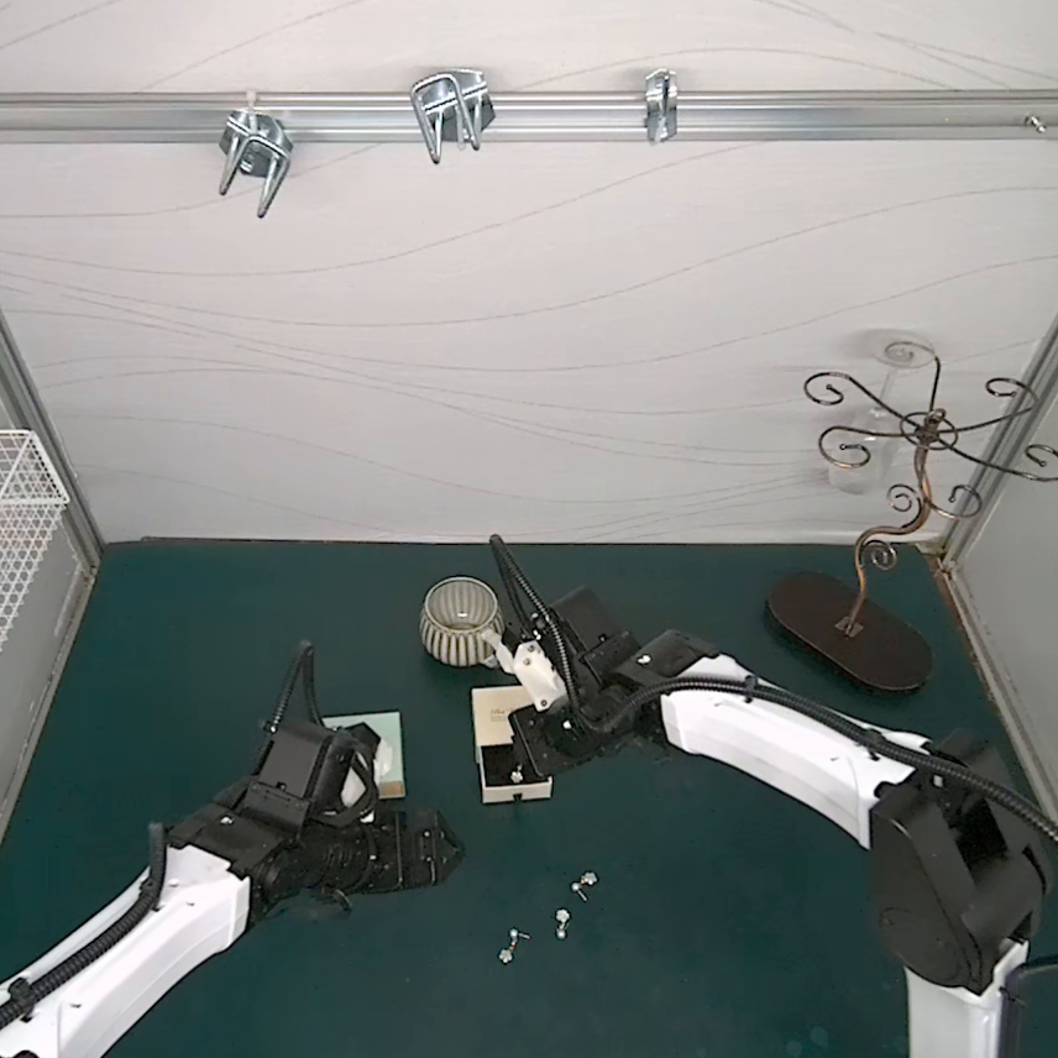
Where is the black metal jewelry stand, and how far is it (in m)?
(879, 650), 1.126 m
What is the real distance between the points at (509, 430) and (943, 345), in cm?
51.2
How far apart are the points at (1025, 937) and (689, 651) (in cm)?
28.0
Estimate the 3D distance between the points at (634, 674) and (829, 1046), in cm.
43.4
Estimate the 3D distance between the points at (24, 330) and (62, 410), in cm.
10.1
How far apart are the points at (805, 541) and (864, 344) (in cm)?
37.7
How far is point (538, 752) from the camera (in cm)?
81.6
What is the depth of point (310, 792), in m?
0.68
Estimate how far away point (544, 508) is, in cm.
120.8
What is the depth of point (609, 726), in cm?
67.6
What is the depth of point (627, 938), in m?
0.90
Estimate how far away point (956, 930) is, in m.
0.51
